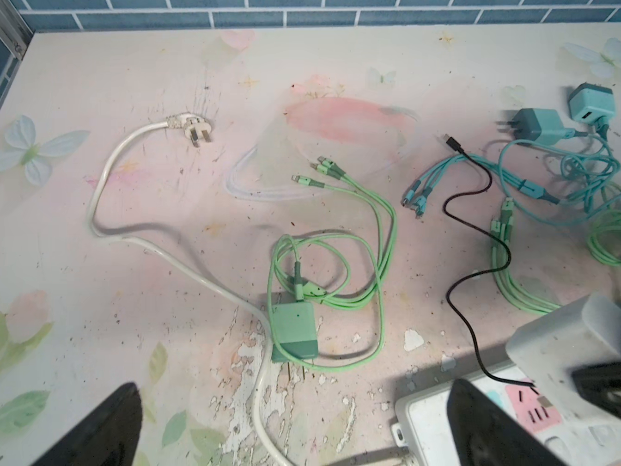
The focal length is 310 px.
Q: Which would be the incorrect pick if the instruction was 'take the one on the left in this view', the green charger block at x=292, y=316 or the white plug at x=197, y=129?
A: The green charger block.
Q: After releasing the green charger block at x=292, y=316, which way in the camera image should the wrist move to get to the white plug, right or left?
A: Left.
